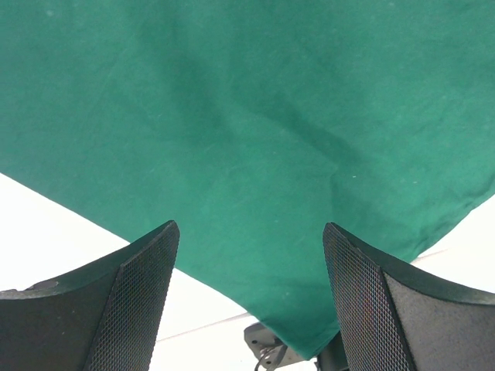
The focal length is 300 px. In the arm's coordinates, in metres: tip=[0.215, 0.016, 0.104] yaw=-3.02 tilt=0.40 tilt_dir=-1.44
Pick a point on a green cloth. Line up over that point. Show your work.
Green cloth: pixel (255, 123)
Going straight down, the gripper lands at: (252, 159)
Gap right in the image ≈ 0.002 m
Gap up in the image ≈ 0.028 m
Image right, in the arm's axes = (cos(yaw), sin(yaw)) = (cos(-3.02), sin(-3.02)) = (-0.993, -0.121)
Image up, in the arm's axes = (-sin(yaw), cos(yaw)) = (0.121, -0.993)
Move = gap right · image right + gap up · image up = 0.002 · (-0.993, -0.121) + 0.028 · (0.121, -0.993) = (0.001, -0.028) m
Target = tip + move = (0.215, 0.016) + (0.001, -0.028) = (0.216, -0.012) m
Distance to move = √(0.001² + (-0.028)²) = 0.028 m
Lined up before the move (within 0.02 m)? 0.028 ≥ 0.02, so no
